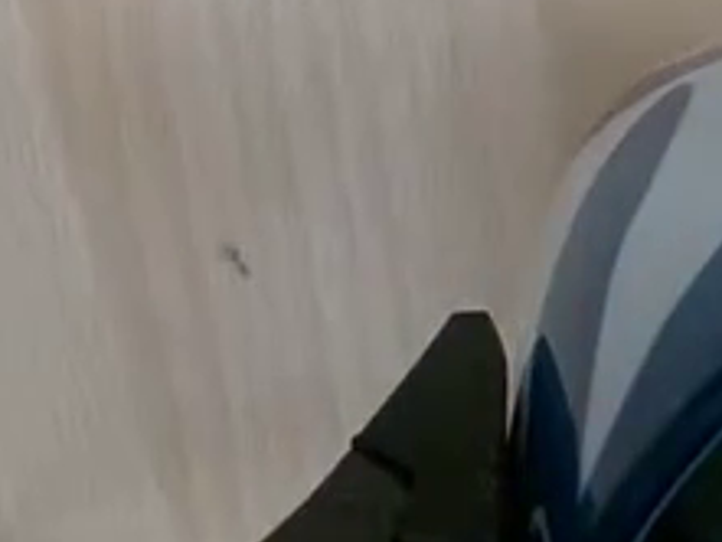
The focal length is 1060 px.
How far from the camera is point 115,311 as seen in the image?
19.2 centimetres

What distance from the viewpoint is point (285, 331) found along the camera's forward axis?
0.190m

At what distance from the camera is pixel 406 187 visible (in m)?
0.182

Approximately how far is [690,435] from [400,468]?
2.0 cm

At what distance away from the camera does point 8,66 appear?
7.20 inches

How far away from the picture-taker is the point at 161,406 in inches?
7.72

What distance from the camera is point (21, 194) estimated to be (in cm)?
18.9

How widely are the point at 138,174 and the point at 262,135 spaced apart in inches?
0.90

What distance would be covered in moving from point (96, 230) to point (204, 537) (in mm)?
60

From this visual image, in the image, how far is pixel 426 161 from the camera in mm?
180

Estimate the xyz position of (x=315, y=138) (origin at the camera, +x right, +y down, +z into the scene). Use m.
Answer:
(-0.007, -0.023, 0.181)

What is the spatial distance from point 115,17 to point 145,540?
95 millimetres

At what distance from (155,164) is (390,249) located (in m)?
0.043

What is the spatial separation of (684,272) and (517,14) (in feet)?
0.318

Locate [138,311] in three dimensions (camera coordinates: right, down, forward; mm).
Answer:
(-39, 7, 192)

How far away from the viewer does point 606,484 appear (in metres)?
0.075

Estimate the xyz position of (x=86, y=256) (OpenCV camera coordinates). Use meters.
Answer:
(-0.048, -0.003, 0.190)

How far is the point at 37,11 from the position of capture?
18.0 cm
